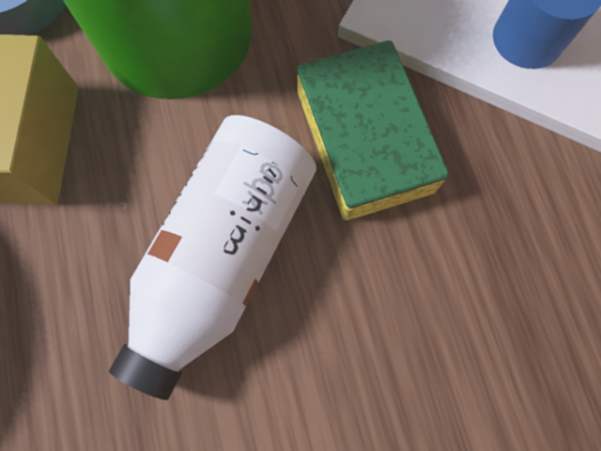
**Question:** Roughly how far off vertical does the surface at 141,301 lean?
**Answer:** ~48°

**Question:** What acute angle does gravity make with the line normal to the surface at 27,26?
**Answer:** ~80°

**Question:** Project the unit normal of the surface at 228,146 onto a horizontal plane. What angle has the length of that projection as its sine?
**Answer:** ~25°

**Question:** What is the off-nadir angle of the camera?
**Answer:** ~16°

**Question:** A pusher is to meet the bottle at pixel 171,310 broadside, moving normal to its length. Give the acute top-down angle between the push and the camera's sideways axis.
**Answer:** ~25°

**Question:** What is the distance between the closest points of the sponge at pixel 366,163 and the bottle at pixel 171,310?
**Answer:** ~0.9 centimeters

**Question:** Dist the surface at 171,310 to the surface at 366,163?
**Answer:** ~12.0 centimeters

